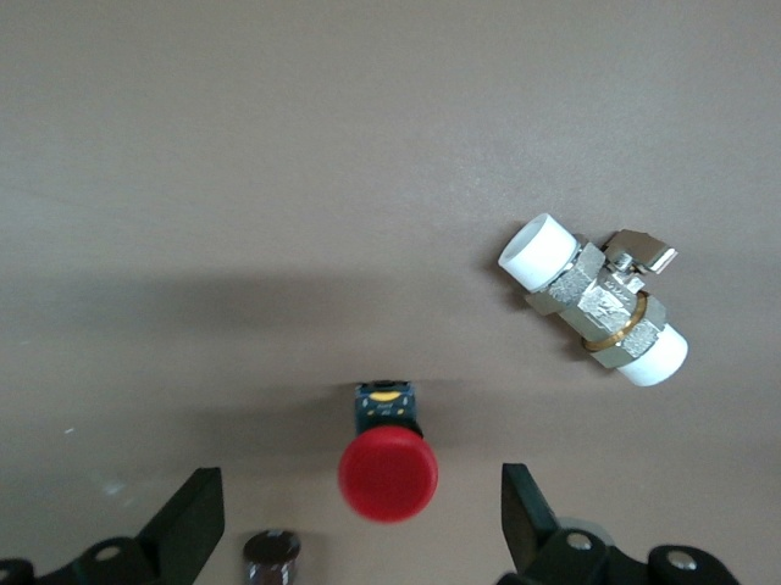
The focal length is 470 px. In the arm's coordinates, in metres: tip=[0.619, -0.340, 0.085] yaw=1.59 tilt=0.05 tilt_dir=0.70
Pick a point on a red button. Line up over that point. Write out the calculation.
Red button: at (387, 473)
Going straight down, the gripper lands at: (365, 456)
Gap right in the picture: about 0.008 m
Gap up in the picture: about -0.007 m
Picture right, in the arm's axes = (cos(yaw), sin(yaw)) = (cos(1.59), sin(1.59)) = (-0.019, 1.000)
Picture up, in the arm's axes = (-sin(yaw), cos(yaw)) = (-1.000, -0.019)
Move = gap right * picture right + gap up * picture up = 0.008 * (-0.019, 1.000) + (-0.007) * (-1.000, -0.019) = (0.007, 0.008) m
New position = tip + move = (0.619, -0.340) + (0.007, 0.008) = (0.626, -0.332) m
Distance to move = sqrt(0.007^2 + 0.008^2) = 0.011 m
Already lined up (within 0.02 m)? 0.011 < 0.02, so yes
